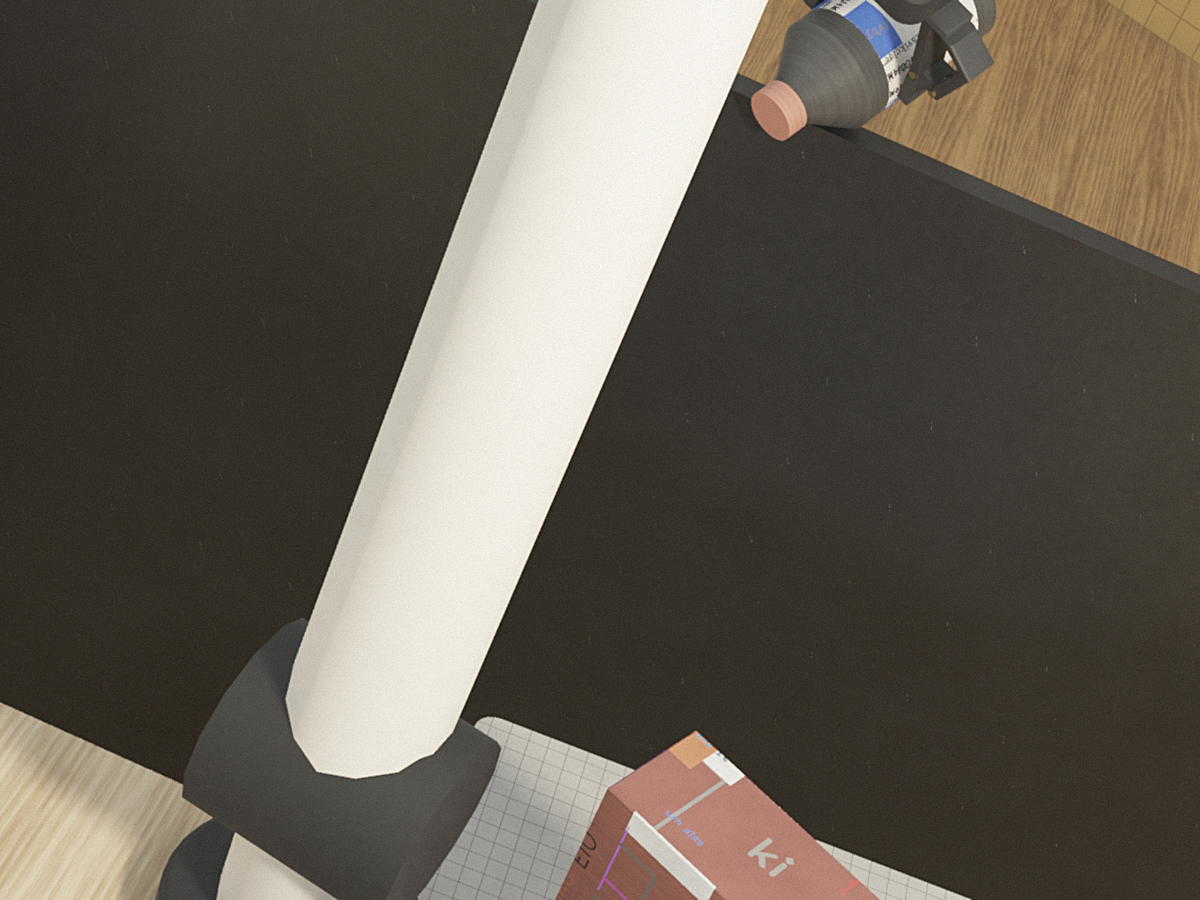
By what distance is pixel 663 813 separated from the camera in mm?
1094

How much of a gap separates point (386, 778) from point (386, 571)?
4.60 inches

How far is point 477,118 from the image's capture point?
1.407 m

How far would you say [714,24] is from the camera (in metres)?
0.883

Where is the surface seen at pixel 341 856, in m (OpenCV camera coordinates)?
(-0.118, 0.185, 1.108)

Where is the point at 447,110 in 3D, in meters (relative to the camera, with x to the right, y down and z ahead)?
(-0.088, -0.197, 1.410)

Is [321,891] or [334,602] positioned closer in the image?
[334,602]

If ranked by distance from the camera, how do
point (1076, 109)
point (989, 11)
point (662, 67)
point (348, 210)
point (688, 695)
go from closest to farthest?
point (662, 67) < point (989, 11) < point (348, 210) < point (688, 695) < point (1076, 109)

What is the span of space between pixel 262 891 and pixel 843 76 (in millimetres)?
526

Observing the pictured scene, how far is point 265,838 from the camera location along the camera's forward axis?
3.700 ft

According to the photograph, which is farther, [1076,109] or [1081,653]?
[1076,109]

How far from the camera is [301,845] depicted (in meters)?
1.115

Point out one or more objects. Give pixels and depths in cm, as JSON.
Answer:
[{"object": "bottle", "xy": [844, 66], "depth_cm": 130.9}]

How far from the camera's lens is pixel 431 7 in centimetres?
137.4

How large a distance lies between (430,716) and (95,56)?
1.831ft

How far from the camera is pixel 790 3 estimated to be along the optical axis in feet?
11.836

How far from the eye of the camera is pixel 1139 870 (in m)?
1.594

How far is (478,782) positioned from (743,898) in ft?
0.509
